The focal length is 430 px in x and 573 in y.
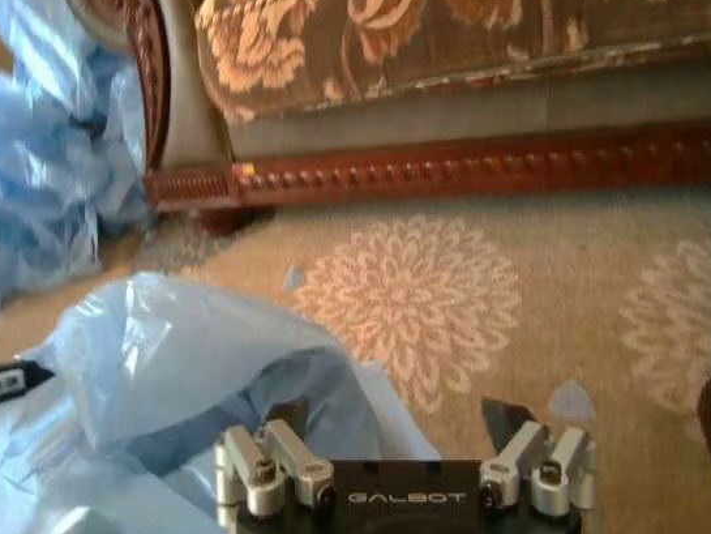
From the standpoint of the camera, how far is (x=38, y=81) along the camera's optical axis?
127.0cm

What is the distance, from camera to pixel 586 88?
2.322 ft

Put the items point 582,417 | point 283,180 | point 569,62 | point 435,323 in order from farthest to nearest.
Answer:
1. point 283,180
2. point 435,323
3. point 569,62
4. point 582,417

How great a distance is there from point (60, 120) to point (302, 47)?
795 mm

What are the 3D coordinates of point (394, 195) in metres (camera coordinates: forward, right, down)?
(0.900, 0.084, -0.114)

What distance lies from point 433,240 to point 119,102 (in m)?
0.943

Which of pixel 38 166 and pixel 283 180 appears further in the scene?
pixel 38 166

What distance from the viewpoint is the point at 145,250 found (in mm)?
1161

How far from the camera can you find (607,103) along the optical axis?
0.713 meters

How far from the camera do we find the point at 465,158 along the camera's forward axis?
0.819 metres

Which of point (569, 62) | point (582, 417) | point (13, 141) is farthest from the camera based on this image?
point (13, 141)

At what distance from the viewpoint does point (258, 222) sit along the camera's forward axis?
1132mm

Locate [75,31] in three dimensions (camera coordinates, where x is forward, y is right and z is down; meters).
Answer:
(1.279, -0.827, -0.520)

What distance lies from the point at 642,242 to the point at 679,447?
13.66 inches

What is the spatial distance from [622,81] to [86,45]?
1.402 metres

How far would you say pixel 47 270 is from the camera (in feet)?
3.676

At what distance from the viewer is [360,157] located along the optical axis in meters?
0.885

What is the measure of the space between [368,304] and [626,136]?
51.3 cm

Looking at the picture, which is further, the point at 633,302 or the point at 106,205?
the point at 106,205

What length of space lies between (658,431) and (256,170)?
820mm

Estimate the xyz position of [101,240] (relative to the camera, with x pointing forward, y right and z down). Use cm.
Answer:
(119.8, -70.5, -5.4)

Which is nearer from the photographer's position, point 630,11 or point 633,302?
point 630,11

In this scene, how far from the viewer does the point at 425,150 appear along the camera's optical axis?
0.840 meters
